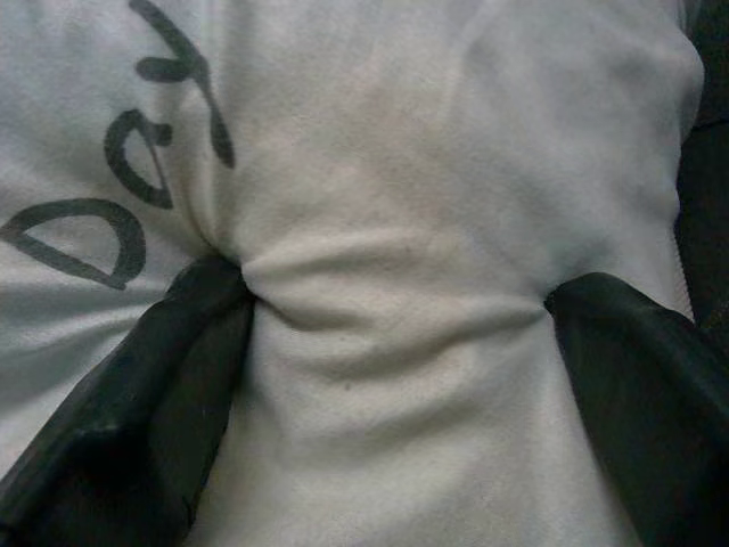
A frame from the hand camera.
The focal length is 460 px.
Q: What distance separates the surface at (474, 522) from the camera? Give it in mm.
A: Approximately 79 millimeters
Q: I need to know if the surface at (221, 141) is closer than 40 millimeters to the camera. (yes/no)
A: No
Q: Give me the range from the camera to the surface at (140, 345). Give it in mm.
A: Approximately 67 millimeters
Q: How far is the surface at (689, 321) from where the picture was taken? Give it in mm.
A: Approximately 73 millimeters
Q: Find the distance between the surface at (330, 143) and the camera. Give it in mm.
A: Approximately 80 millimeters
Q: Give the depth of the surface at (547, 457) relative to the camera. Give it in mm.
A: Approximately 85 millimeters
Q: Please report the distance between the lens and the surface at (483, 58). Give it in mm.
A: Approximately 85 millimeters
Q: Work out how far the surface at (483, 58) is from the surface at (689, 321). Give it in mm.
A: Approximately 56 millimeters
